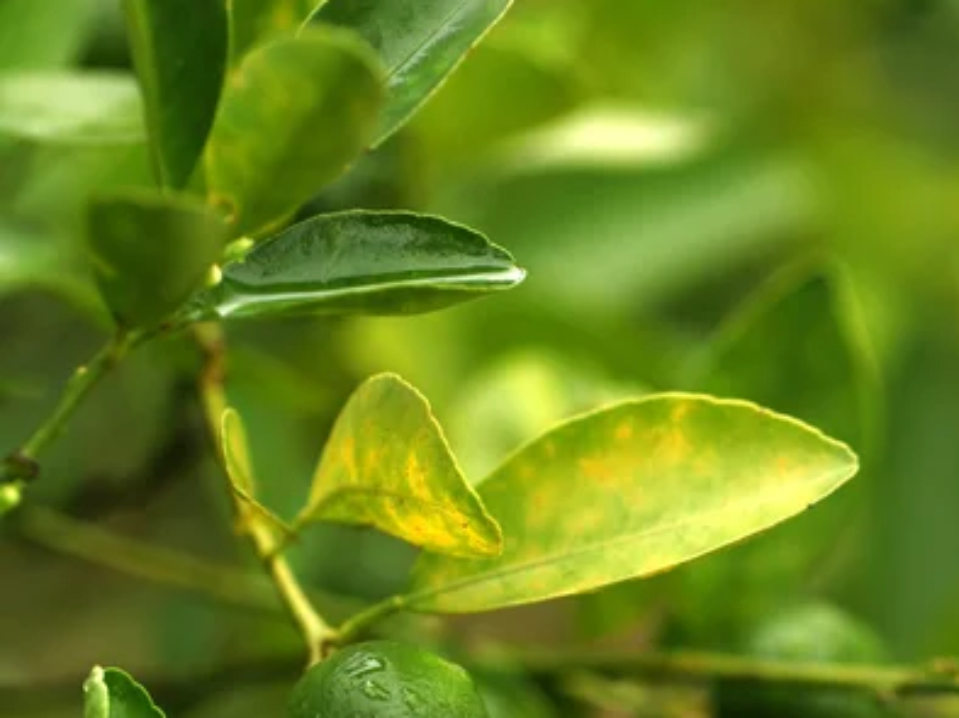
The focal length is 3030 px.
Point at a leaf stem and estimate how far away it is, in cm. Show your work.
Position in the image: (251, 514)
Endpoints: (193, 329), (315, 660)
Span in the image = √((315 - 193)² + (660 - 329)²) = 353 px
Actual span ≈ 4.8 cm
Depth = focal length · actual span / span in the image = 3030 · 4.8 / 353 = 41.2 cm
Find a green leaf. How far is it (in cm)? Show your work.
Position in the image: (636, 497)
Endpoints: (417, 570), (821, 434)
Span in the image = √((821 - 417)² + (570 - 434)²) = 426 px
Actual span ≈ 5.6 cm
Depth = focal length · actual span / span in the image = 3030 · 5.6 / 426 = 39.8 cm
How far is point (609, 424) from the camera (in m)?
0.403
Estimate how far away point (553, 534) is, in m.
0.402
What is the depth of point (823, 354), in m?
0.491
